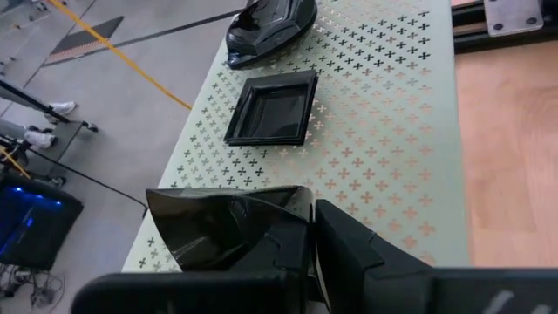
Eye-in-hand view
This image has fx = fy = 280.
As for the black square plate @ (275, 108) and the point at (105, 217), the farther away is the point at (105, 217).
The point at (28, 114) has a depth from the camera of 252 cm.
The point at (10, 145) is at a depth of 218 cm.
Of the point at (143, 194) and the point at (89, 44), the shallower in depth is the point at (143, 194).
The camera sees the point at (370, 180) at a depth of 17 cm.
